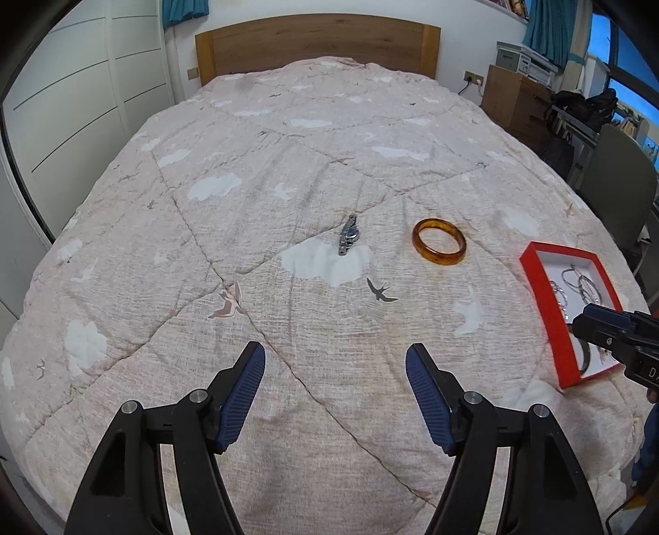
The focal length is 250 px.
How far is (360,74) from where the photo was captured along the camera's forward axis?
0.943 metres

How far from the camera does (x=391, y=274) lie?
0.904 feet

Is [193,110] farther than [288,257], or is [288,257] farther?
[193,110]

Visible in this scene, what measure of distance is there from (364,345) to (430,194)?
0.283m

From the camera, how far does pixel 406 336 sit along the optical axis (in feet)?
0.768

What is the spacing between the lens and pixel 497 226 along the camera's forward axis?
0.336 metres

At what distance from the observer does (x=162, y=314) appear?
0.756ft

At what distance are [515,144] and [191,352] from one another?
0.992 m

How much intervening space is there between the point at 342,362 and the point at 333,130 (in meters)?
0.553

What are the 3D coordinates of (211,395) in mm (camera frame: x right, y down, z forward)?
(-42, 40, 73)

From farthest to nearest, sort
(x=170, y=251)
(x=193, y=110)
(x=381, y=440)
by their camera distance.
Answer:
(x=193, y=110) → (x=170, y=251) → (x=381, y=440)

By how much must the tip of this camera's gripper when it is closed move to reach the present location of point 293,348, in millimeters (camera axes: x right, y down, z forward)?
(-38, 28, 94)

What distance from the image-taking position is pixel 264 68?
1129mm

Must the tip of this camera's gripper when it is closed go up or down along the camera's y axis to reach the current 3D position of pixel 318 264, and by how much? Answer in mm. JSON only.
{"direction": "up", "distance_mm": 52}

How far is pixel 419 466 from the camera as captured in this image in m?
0.163

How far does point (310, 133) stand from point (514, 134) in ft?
5.150

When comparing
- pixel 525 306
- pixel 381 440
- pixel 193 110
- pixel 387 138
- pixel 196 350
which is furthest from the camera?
pixel 193 110

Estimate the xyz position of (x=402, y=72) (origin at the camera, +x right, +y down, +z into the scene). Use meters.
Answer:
(0.372, -1.139, 1.003)

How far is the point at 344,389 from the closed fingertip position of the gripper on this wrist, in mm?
96

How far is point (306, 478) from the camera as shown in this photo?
0.163 metres

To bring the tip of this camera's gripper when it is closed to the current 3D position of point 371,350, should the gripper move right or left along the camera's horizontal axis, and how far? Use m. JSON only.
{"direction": "right", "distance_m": 0.034}

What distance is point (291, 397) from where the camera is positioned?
0.202 meters

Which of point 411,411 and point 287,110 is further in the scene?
point 287,110

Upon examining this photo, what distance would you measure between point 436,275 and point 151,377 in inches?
13.17

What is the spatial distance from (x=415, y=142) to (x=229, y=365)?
0.603 meters

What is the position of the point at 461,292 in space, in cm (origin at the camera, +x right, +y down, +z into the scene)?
(14.5, 1.4, 26.4)
